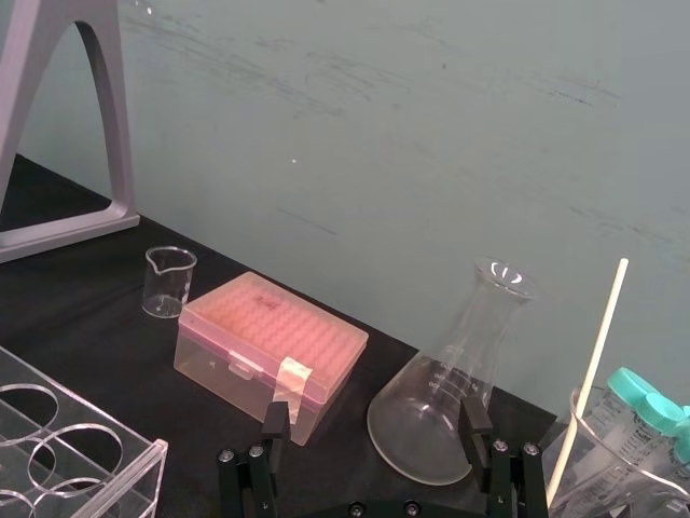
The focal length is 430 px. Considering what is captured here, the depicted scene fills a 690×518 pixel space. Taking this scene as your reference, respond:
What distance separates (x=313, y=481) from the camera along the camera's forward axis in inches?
10.43

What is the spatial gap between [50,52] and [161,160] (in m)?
0.49

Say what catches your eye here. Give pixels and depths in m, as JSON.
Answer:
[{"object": "pink box", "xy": [270, 346], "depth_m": 0.286}]

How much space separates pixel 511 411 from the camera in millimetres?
394

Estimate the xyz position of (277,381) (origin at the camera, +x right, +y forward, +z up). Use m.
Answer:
(-0.045, 0.268, -0.073)

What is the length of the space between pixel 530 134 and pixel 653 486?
448mm

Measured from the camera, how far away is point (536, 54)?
53.3 centimetres

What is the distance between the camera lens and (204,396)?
29.4cm

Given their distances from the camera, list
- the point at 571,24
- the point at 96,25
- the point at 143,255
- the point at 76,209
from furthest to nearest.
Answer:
the point at 571,24, the point at 76,209, the point at 143,255, the point at 96,25

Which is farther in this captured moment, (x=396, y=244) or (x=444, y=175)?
(x=396, y=244)

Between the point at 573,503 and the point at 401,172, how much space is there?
1.559 ft

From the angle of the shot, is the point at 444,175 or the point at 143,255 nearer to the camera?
the point at 143,255

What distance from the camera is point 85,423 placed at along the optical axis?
0.17m

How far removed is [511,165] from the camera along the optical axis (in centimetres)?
58.4

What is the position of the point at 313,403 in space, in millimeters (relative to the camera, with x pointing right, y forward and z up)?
(-23, 265, -86)

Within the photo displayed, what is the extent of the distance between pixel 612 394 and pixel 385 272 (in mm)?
451

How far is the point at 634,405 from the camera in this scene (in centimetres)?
24.6

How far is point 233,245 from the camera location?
2.580ft
